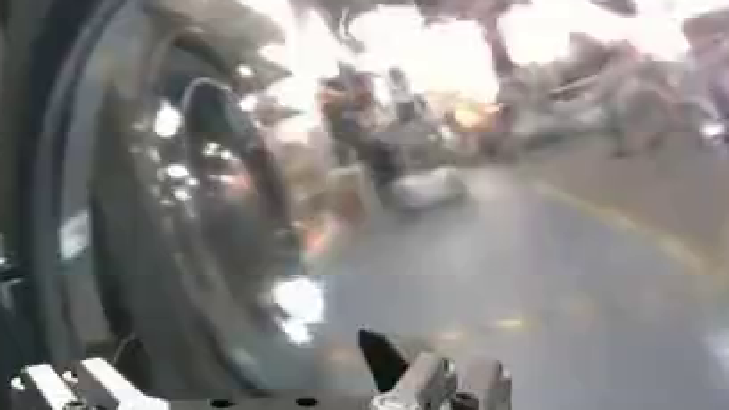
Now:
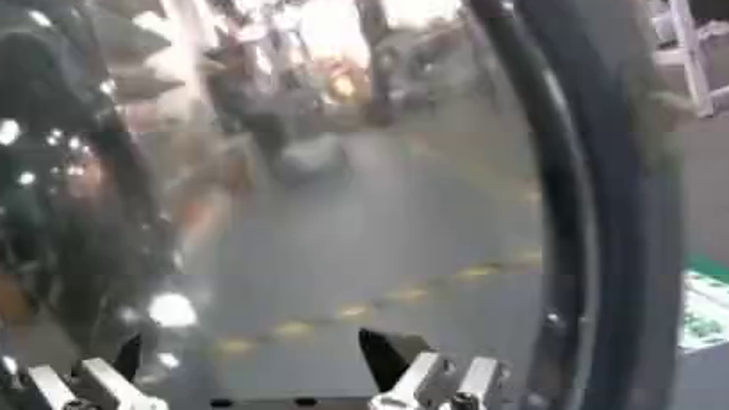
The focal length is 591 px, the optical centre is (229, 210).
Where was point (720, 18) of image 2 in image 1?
out of view
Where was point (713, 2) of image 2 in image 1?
out of view
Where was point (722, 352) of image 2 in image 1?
out of view
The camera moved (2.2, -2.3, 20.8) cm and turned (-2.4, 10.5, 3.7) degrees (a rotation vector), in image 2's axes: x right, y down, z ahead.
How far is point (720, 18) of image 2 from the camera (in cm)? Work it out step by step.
Same point in image 1: out of view, so can't triangulate
Depth by eye ≈ 372.5 cm
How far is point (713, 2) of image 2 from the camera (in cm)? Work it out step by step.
Same point in image 1: out of view, so can't triangulate
Depth by eye ≈ 373.3 cm
